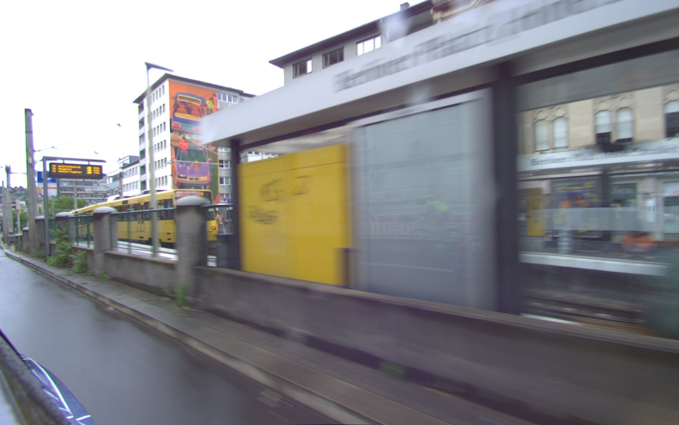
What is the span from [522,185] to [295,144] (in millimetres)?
3805

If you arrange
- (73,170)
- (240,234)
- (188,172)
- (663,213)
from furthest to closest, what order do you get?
(188,172) > (73,170) > (240,234) > (663,213)

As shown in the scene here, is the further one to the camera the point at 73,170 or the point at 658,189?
the point at 73,170

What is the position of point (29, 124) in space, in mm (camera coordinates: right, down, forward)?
(-13993, -3871, 16227)

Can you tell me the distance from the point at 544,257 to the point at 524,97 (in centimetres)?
116

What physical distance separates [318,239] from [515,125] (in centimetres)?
234

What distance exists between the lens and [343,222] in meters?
3.88

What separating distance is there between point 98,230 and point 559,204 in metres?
9.15

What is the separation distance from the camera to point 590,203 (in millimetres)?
2426

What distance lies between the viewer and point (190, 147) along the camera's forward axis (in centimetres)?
5598

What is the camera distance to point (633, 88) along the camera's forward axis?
11.5ft

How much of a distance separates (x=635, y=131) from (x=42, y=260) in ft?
52.8

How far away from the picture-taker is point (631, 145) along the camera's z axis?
225cm

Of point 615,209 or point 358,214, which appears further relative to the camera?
point 358,214

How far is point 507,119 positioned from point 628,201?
0.94 m

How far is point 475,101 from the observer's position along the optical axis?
2.76 meters

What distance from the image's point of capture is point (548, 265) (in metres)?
2.55

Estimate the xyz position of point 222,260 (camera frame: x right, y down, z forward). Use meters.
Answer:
(-5.39, 2.33, 17.09)

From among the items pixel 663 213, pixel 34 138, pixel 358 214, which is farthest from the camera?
pixel 34 138

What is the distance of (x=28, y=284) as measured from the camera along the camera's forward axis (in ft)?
27.8

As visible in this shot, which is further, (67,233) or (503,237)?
(67,233)

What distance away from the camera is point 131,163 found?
79.1 m

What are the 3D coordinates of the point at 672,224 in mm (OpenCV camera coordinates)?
(2090, 76, 2183)
